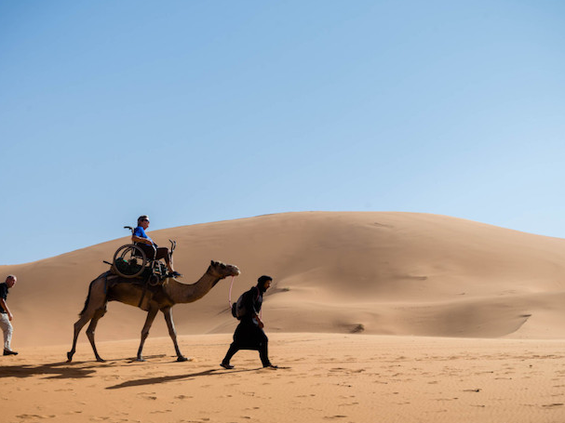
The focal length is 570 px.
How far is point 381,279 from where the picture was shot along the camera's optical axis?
122ft

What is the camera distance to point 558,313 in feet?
78.7

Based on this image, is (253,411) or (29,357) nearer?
(253,411)

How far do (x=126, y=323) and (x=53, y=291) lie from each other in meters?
9.37

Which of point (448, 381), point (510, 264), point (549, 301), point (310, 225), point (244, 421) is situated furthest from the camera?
point (310, 225)

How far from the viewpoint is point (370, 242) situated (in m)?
45.0

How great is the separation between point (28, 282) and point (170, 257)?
3732 cm

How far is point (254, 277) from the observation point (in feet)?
138

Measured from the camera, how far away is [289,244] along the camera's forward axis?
48.3 meters

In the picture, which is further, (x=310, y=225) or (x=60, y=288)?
(x=310, y=225)

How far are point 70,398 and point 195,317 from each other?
29.1m

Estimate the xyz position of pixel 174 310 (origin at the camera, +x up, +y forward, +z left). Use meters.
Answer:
(-6.77, 39.20, 7.39)

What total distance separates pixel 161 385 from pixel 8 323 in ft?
22.4

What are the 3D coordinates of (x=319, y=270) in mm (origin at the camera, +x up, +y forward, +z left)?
(-4228, 40330, -2643)

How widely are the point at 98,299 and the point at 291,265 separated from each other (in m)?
31.4

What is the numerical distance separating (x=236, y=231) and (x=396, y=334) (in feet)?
99.1

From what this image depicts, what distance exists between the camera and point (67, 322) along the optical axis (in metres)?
37.3

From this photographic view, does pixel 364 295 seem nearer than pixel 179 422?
No

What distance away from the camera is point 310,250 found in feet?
150

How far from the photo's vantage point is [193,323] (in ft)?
117

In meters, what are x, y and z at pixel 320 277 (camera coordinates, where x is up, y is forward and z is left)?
(-4.54, 39.02, -2.62)

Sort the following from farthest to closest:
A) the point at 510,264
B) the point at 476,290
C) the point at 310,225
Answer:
the point at 310,225, the point at 510,264, the point at 476,290

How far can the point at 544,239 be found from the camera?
50913 mm
